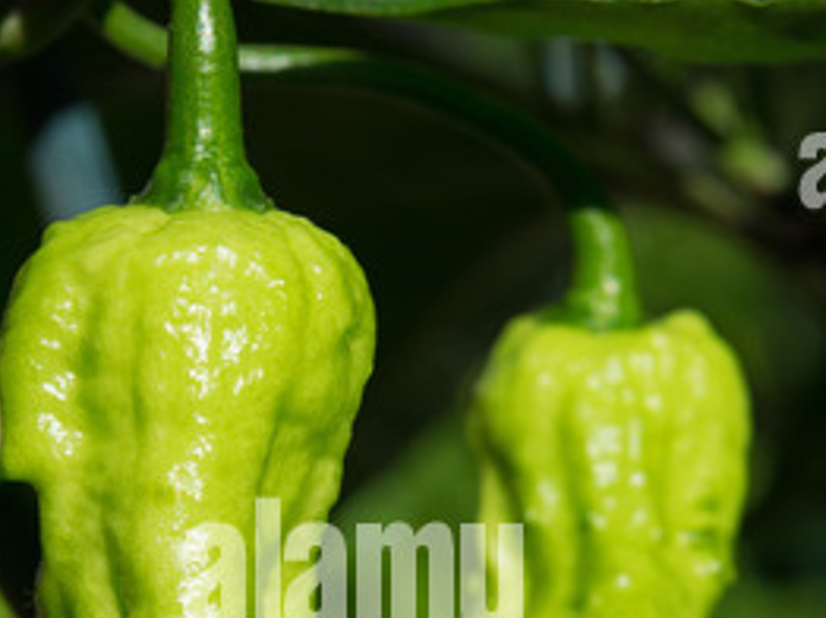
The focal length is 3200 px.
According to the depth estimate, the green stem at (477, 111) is twenty-four centimetres from the camera.
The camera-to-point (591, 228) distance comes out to twenty-four centimetres.
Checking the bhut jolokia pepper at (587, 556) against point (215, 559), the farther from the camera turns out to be the bhut jolokia pepper at (587, 556).
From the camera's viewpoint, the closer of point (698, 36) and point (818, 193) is point (698, 36).
